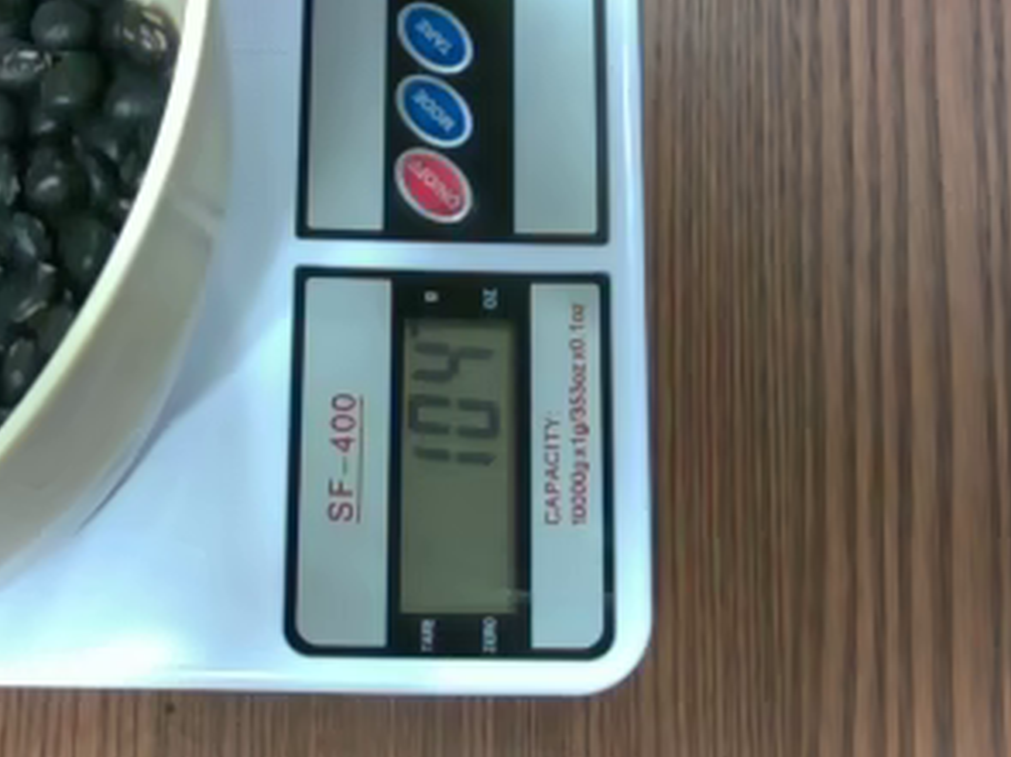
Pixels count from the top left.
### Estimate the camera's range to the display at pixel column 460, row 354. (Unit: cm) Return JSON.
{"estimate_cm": 19.6}

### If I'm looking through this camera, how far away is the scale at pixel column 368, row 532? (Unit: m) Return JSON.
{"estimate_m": 0.191}

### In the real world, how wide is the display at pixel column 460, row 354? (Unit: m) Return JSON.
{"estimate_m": 0.020}

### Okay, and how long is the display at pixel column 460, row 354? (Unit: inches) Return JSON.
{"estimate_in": 2.0}

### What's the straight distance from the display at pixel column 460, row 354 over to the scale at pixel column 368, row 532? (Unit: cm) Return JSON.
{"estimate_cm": 3.5}

